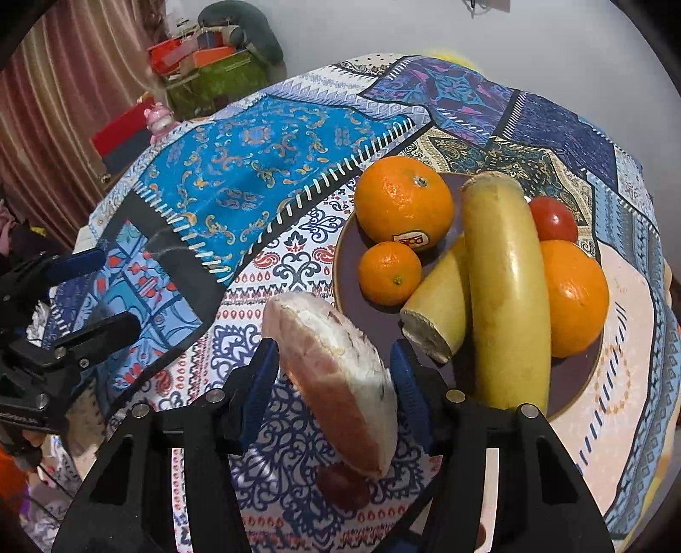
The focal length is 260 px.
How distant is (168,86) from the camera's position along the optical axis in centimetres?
91.9

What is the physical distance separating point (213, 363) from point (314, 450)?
0.07 m

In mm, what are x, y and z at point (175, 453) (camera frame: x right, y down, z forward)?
(-91, 99, 108)

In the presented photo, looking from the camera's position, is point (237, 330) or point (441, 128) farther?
point (441, 128)

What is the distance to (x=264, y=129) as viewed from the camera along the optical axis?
0.772 feet

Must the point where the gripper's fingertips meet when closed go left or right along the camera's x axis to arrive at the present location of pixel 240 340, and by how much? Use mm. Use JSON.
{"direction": "left", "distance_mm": 54}

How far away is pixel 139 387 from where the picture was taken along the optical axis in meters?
0.12

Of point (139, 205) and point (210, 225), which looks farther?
point (139, 205)

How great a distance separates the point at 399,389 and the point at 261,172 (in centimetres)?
20.2

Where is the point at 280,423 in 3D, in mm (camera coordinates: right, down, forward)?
(-27, 73, 120)

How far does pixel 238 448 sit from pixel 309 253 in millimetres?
123

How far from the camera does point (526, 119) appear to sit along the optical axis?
0.27 meters

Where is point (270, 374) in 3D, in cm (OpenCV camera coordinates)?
(-2.5, 3.7, 9.9)

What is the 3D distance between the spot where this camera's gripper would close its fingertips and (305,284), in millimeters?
48

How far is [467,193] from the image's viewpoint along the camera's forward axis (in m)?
0.10

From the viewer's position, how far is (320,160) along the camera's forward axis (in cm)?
23.4

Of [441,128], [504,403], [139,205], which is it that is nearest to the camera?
[504,403]

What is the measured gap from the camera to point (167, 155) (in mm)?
224

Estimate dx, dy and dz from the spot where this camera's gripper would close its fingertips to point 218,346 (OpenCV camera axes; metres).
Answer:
(-0.068, 0.001, 0.010)

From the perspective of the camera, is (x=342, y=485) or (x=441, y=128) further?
(x=441, y=128)

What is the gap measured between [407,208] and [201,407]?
0.13 metres

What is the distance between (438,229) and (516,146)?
252 mm

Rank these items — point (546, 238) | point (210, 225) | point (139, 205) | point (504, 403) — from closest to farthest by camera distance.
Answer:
point (504, 403)
point (546, 238)
point (210, 225)
point (139, 205)

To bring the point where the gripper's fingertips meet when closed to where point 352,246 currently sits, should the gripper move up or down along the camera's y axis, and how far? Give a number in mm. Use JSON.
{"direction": "up", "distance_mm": 58}

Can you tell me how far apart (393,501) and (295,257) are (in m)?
0.15

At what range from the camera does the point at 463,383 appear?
0.374 feet

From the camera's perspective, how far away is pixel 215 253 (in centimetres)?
18.7
